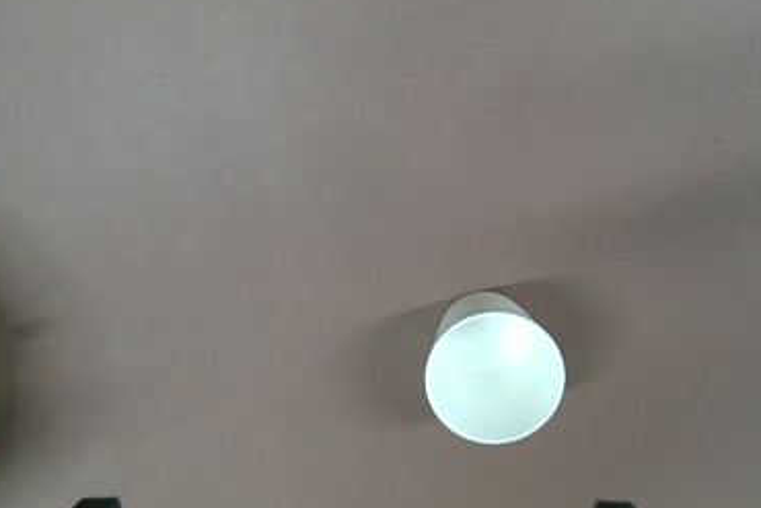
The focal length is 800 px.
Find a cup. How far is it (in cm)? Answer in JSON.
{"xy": [494, 373], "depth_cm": 43.7}
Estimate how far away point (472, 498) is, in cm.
54.6
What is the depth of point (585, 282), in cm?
51.4
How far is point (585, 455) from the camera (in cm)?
53.8
